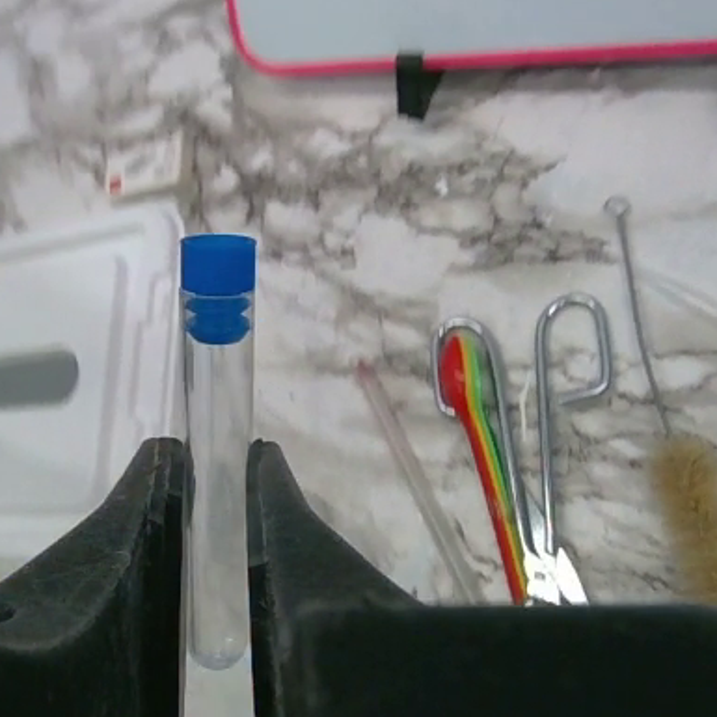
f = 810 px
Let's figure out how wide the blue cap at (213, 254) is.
roughly 1.2 centimetres
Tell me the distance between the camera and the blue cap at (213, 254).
roughly 13.1 centimetres
